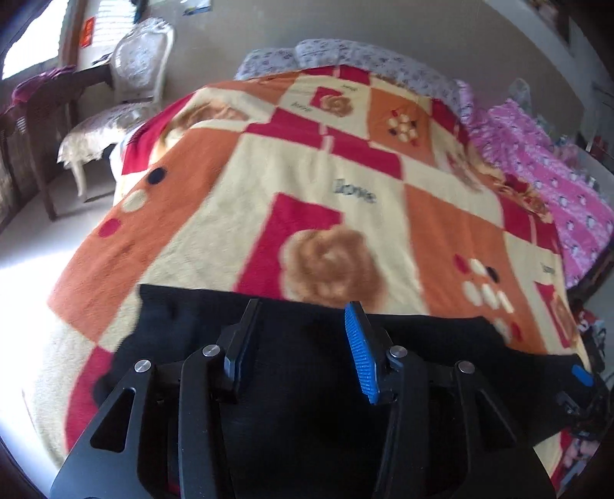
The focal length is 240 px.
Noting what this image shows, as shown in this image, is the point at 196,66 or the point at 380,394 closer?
the point at 380,394

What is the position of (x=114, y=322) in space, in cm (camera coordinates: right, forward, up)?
(-14.8, 13.4, -5.6)

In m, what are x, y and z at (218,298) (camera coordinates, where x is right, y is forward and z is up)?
(-0.056, 0.147, -0.031)

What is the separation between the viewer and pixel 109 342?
122 mm

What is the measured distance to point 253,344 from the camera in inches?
3.52

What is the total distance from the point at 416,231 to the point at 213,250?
0.247m

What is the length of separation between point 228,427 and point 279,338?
63mm

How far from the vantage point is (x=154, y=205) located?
0.234 metres

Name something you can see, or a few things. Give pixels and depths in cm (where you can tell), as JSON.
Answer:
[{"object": "black pants", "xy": [299, 346], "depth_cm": 13.5}, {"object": "white chair", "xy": [127, 88]}]

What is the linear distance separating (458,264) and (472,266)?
0.110 feet

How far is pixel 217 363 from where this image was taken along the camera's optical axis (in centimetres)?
7.0

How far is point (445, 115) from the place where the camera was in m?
0.720

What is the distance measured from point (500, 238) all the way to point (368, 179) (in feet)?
0.948

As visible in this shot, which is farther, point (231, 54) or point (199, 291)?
point (231, 54)

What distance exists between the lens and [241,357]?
73mm

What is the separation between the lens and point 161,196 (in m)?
0.245

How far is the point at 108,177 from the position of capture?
108.2 centimetres

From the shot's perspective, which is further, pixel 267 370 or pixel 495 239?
pixel 495 239
